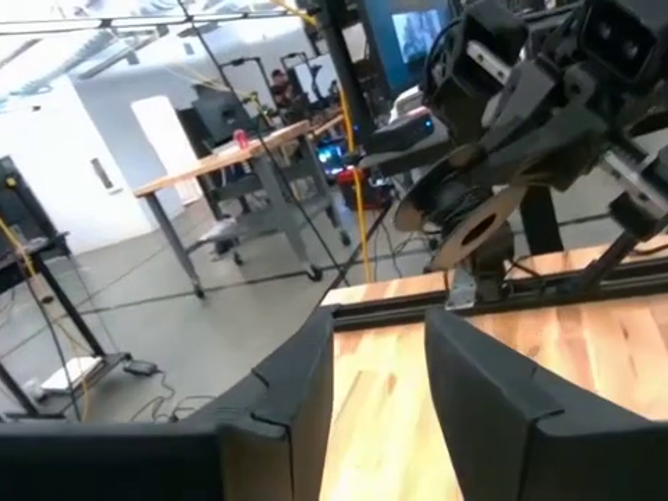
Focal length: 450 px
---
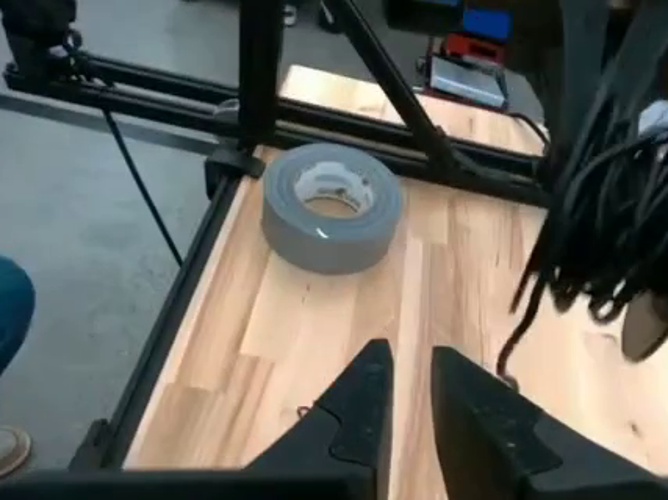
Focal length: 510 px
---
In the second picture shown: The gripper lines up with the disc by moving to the right.
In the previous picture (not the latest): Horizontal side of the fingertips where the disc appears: right
